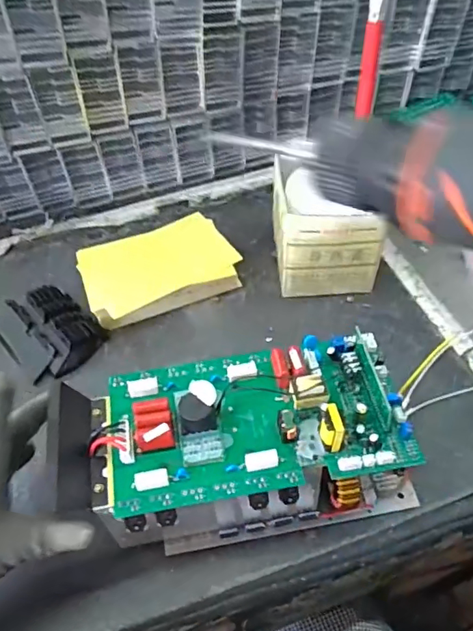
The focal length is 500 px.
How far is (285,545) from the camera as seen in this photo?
15.69 inches

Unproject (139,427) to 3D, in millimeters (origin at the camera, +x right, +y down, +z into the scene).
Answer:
(-70, 85, 357)

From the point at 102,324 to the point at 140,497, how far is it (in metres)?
0.268

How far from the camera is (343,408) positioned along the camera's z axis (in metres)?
0.384

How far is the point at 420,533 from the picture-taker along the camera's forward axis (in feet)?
1.327

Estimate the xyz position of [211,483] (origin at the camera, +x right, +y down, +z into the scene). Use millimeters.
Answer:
(-17, 122, 340)

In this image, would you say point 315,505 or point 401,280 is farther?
point 401,280

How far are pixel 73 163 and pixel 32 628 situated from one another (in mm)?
546

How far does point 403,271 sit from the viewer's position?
62.8cm

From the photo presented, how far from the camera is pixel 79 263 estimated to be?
597 mm

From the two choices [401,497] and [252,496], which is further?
[401,497]

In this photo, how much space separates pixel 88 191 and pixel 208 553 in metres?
0.515

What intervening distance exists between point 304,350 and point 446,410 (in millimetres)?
173

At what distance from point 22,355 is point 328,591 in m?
0.398

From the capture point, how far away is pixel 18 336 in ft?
1.854

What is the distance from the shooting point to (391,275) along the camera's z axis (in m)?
0.621

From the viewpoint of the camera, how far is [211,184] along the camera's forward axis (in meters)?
0.767

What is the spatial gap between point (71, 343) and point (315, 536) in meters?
0.317

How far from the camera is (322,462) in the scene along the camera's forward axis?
352 millimetres

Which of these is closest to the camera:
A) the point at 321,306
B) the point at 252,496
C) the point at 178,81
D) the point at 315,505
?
the point at 252,496

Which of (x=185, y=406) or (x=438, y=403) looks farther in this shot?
(x=438, y=403)

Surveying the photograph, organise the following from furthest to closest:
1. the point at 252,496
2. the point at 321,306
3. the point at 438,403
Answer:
the point at 321,306
the point at 438,403
the point at 252,496

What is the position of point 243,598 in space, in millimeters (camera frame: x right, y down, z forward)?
(7, 235, 372)
